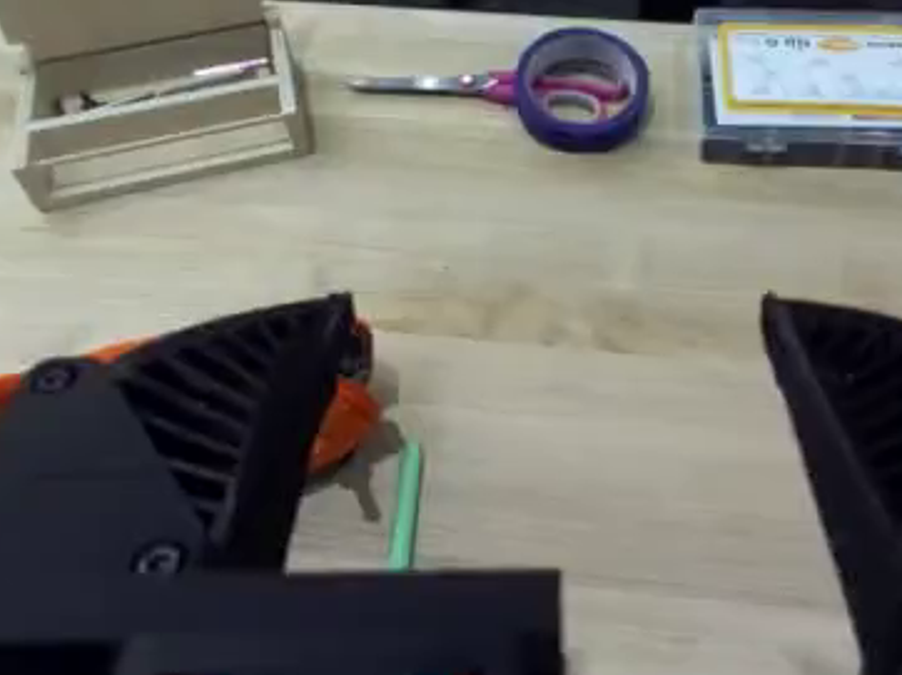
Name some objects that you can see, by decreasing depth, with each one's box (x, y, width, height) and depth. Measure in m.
1. pink scissors: [346, 70, 282, 45]; 0.679 m
2. purple tape roll: [513, 27, 137, 125]; 0.675 m
3. green pen: [389, 441, 35, 129]; 0.463 m

